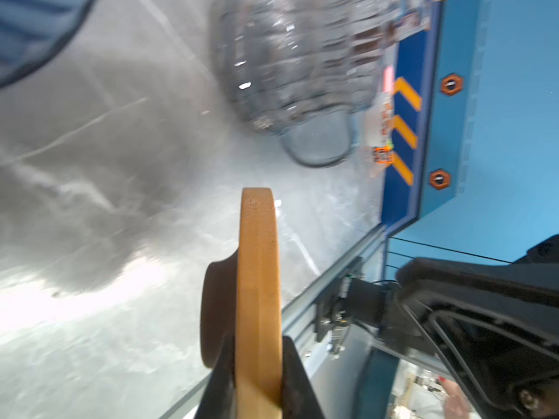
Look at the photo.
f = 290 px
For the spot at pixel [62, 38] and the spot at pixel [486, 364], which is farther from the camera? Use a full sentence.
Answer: Out of the spot at pixel [62, 38] and the spot at pixel [486, 364], the one further from the camera is the spot at pixel [486, 364].
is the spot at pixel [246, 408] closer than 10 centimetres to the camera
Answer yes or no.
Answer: yes
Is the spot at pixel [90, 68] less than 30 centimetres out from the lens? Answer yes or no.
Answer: yes
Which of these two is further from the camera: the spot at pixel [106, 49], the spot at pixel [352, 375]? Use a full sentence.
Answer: Of the spot at pixel [106, 49] and the spot at pixel [352, 375], the one farther from the camera is the spot at pixel [352, 375].
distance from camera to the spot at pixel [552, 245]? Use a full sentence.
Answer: In this image, the depth of the spot at pixel [552, 245] is roughly 15.8 centimetres.
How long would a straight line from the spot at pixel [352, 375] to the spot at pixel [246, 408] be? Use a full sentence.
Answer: Taking depth into account, the spot at pixel [352, 375] and the spot at pixel [246, 408] are 71.8 centimetres apart.
